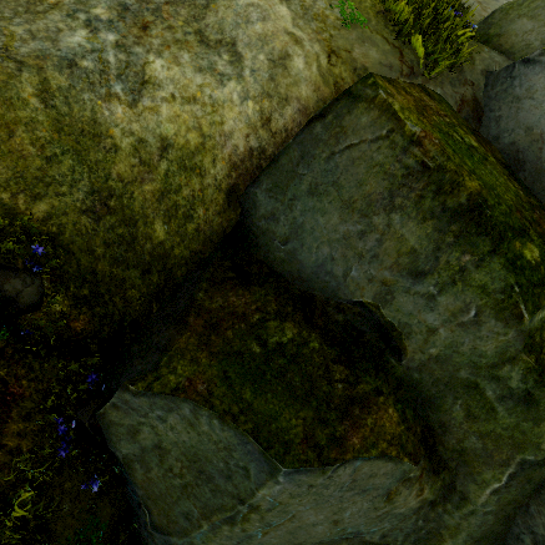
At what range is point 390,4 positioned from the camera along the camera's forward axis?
20.9ft

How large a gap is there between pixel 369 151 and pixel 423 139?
0.49 metres

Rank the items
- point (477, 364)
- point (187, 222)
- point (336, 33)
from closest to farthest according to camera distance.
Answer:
point (477, 364) < point (187, 222) < point (336, 33)

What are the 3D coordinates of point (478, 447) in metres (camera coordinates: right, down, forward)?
(2.11, 1.82, 4.18)

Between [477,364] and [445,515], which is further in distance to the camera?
[445,515]

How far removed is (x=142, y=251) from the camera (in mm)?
4663

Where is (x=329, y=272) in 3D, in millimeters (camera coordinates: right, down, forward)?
(615, 25, 4553)

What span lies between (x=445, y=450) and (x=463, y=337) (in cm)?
133

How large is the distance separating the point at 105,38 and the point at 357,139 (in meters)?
3.13

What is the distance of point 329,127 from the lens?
4.44m

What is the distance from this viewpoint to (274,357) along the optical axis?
4174 mm

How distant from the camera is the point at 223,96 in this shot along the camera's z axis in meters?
5.04

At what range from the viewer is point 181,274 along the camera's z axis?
16.4 ft

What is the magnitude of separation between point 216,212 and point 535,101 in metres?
4.43

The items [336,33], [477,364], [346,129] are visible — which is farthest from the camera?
[336,33]

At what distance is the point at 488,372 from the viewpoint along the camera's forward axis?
4.06 metres

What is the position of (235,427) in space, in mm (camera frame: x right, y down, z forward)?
(-357, 1453, 3575)

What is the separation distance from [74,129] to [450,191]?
391 centimetres

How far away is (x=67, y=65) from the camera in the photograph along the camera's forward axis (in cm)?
442

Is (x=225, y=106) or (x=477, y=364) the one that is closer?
(x=477, y=364)

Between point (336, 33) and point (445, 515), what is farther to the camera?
point (336, 33)

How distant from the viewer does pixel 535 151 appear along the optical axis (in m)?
5.75

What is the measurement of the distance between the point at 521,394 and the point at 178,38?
5.46m
